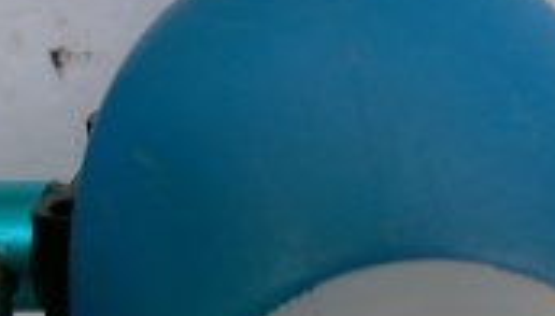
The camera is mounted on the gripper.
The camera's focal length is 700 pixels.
[request] The surface at <285, 40> — depth? Answer in mm. Number only.
[reply] 82
[request] Give me the direct distance from the surface at <191, 249> to the surface at <469, 201>. Answer in mm. Number only.
[reply] 31
[request] Distance of the surface at <253, 246> from the lens? Answer in mm. Number only.
[reply] 76
